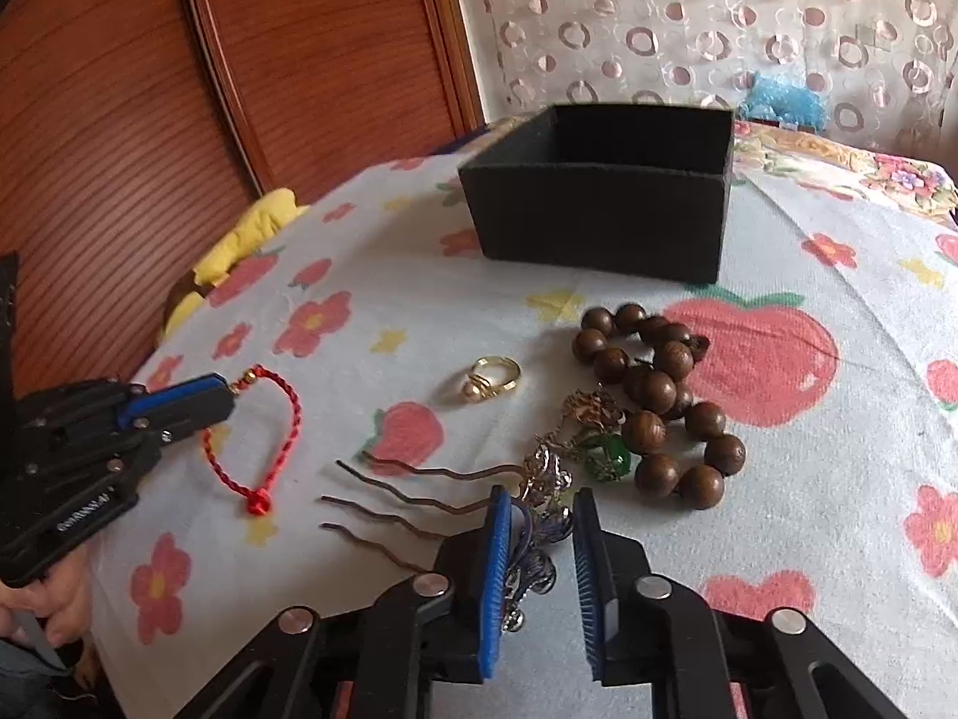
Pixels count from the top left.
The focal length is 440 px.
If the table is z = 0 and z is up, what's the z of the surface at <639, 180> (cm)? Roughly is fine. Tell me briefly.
Measured up from the table, the surface at <639, 180> is at 5cm.
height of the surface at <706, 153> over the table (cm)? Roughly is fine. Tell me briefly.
The surface at <706, 153> is 3cm above the table.
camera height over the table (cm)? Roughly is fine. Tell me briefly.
The camera is 13cm above the table.
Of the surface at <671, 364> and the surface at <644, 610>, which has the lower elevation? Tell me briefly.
Of the surface at <671, 364> and the surface at <644, 610>, the surface at <671, 364> is lower.
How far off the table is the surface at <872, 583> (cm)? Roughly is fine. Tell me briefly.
Relative to the table, the height of the surface at <872, 583> is 0cm.
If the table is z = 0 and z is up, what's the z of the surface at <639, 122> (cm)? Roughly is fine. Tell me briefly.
Relative to the table, the height of the surface at <639, 122> is 4cm.
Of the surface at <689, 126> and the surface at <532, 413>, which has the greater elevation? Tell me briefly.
The one that's higher is the surface at <689, 126>.
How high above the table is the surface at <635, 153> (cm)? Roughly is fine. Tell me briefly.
Measured up from the table, the surface at <635, 153> is at 2cm.
